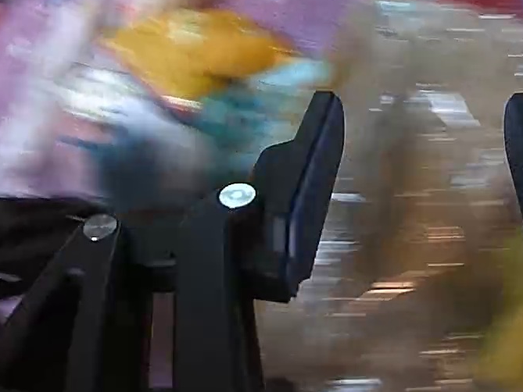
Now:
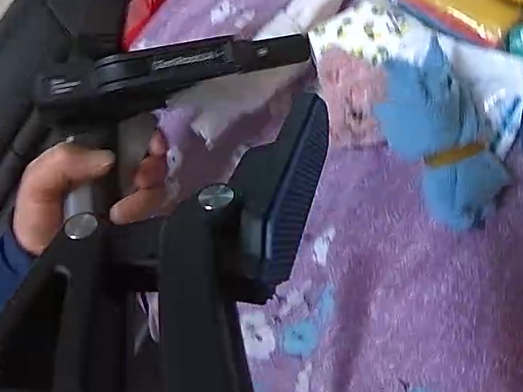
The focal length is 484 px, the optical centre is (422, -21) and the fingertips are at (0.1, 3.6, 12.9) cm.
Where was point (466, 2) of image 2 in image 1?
[167, 69]
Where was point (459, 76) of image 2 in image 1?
[151, 146]
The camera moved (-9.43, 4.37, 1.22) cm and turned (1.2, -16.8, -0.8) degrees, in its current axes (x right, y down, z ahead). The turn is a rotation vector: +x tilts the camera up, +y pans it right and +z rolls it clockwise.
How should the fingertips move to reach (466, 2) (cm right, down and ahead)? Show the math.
Match in image 1: (167, 69)
Lens distortion: too large to triangulate
Depth by eye: about 25.9 cm
Right of the camera = (x - centre x) * depth / focal length = (466 - 422) * 25.9 / 484 = 2.4 cm
Down from the camera = (y - centre y) * depth / focal length = (2 - (-21)) * 25.9 / 484 = 1.2 cm
Offset = (right, down, depth) - fingertips = (2.4, 1.2, 25.9) - (0.1, 3.6, 12.9) = (2.3, -2.4, 13.0) cm
Between the fingers? no
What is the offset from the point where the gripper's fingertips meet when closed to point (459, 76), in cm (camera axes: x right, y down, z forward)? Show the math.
Match in image 1: (151, 146)
Lens distortion: too large to triangulate
Depth by eye: about 23.7 cm
Right of the camera = (x - centre x) * depth / focal length = (459 - 422) * 23.7 / 484 = 1.8 cm
Down from the camera = (y - centre y) * depth / focal length = (76 - (-21)) * 23.7 / 484 = 4.7 cm
Offset = (right, down, depth) - fingertips = (1.8, 4.7, 23.7) - (0.1, 3.6, 12.9) = (1.7, 1.1, 10.8) cm
Between the fingers? no
